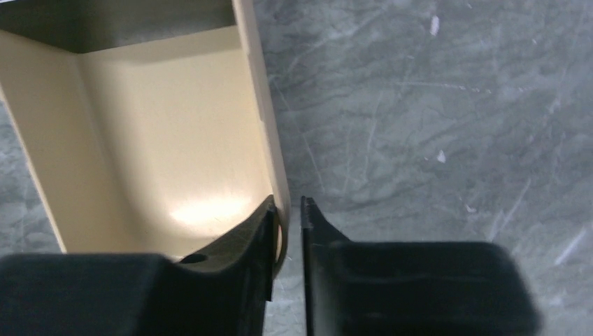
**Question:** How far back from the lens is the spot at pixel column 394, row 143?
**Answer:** 163 millimeters

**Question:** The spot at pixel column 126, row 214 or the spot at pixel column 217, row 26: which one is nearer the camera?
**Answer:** The spot at pixel column 217, row 26

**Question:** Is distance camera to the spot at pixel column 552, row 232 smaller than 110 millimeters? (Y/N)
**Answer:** N

